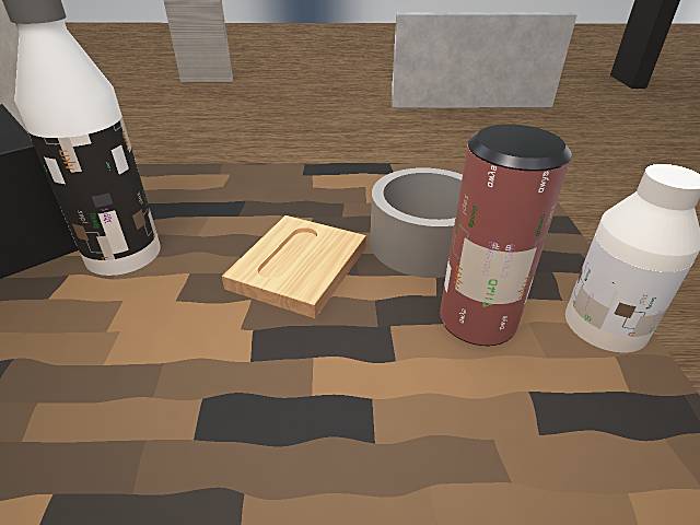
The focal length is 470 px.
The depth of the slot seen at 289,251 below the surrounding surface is 0.5 centimeters.
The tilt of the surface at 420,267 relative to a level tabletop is 90 deg.
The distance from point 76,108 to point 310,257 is 18.3 centimeters.
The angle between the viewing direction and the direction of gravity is 53 deg.
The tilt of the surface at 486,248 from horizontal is 90 deg.
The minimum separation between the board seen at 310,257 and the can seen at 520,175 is 7.9 centimeters.
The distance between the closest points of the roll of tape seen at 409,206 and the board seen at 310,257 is 0.5 centimeters.
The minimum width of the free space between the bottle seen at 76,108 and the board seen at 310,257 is 7.5 centimeters.
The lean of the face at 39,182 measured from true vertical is 0 deg.
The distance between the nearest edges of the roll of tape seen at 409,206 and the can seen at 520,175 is 2.5 centimeters.
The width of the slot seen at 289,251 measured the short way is 2.2 centimeters.
